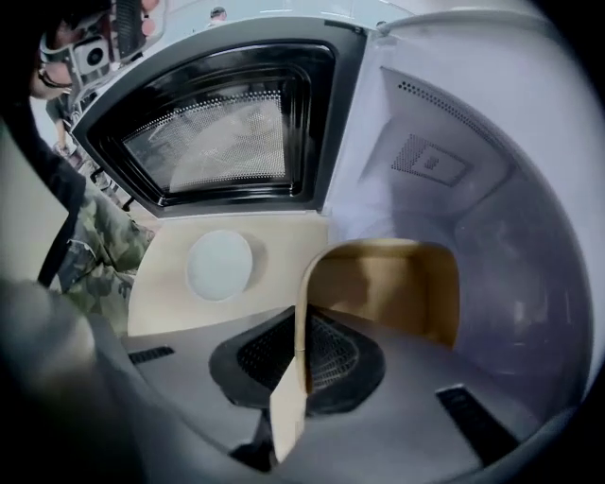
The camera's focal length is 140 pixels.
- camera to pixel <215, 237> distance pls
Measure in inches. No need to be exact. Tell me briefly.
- Close to 9 inches.
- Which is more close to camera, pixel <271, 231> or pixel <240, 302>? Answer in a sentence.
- Pretty sure it's pixel <240, 302>.
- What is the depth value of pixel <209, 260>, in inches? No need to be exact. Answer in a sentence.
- It's about 9 inches away.
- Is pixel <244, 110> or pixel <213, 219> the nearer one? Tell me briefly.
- Pixel <244, 110>, I think.
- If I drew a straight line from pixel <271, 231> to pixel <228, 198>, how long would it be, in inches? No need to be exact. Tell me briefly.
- Approximately 4 inches.
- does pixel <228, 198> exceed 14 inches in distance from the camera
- No
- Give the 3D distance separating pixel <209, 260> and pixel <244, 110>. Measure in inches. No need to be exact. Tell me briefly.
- Somewhere around 9 inches.
